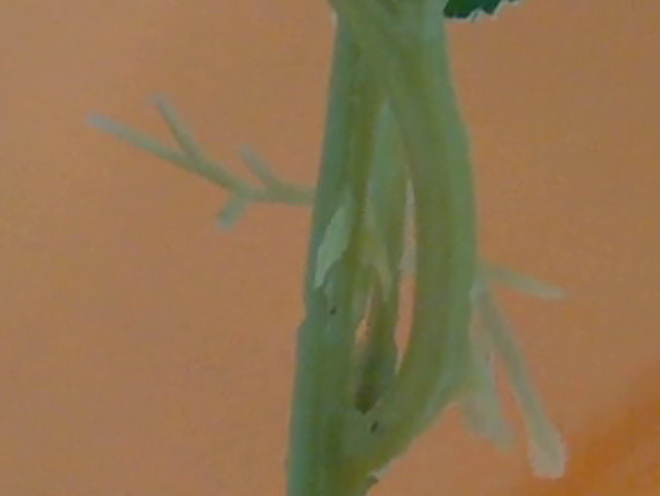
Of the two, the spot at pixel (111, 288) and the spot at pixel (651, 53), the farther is the spot at pixel (111, 288).
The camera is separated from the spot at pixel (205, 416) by 24.0 cm.
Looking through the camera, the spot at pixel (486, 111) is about 21.4 cm away.
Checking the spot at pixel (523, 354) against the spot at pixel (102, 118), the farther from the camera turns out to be the spot at pixel (102, 118).
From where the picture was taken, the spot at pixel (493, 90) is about 21.4 cm away.
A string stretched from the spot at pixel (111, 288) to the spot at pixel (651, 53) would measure 15.4 cm.
